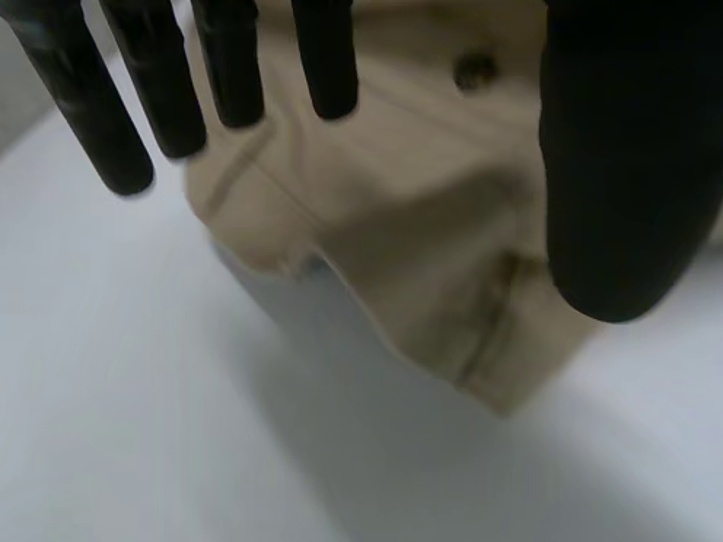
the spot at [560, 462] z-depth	0.177 metres
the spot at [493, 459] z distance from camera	0.185 metres
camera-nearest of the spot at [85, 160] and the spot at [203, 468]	the spot at [203, 468]
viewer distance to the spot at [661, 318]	0.191 metres
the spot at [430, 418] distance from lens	0.202 metres
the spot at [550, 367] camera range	0.193 metres
